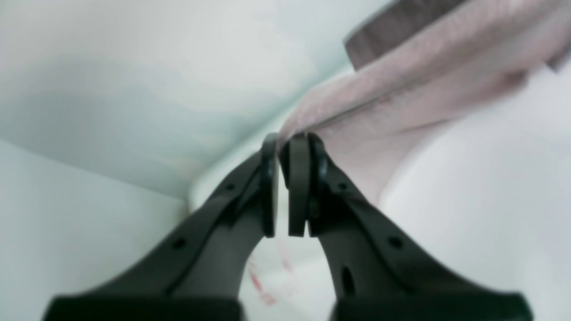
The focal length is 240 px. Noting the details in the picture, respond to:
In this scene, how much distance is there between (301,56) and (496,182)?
43.3 cm

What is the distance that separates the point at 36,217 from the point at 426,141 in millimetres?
725

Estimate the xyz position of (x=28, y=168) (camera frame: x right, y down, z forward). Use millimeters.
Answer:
(-523, 11, 474)

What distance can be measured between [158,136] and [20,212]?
0.903 feet

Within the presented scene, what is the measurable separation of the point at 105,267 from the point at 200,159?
1.033 feet

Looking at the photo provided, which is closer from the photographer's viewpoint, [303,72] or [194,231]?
[194,231]

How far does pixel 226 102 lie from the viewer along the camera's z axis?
568 mm

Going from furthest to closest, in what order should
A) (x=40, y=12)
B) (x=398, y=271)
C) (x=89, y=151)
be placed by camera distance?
1. (x=89, y=151)
2. (x=40, y=12)
3. (x=398, y=271)

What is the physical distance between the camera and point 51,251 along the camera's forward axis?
1.463 ft

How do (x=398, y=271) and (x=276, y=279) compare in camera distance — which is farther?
(x=276, y=279)

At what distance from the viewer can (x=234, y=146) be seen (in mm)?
675

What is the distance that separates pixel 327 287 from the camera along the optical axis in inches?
15.73

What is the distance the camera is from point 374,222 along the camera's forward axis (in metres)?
0.070

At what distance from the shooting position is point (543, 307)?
258mm

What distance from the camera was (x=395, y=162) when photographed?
0.408 m

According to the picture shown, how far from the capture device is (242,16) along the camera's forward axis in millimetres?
444

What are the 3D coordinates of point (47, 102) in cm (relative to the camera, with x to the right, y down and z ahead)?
(-43.4, -10.9, 42.6)

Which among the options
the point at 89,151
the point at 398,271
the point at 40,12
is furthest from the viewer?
the point at 89,151

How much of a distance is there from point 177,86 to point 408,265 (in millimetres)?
542

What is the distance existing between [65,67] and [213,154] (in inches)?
13.58

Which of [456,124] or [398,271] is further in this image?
[456,124]

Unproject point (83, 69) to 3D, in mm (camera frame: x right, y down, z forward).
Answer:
(-355, -160, 410)

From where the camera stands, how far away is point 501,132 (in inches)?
13.63
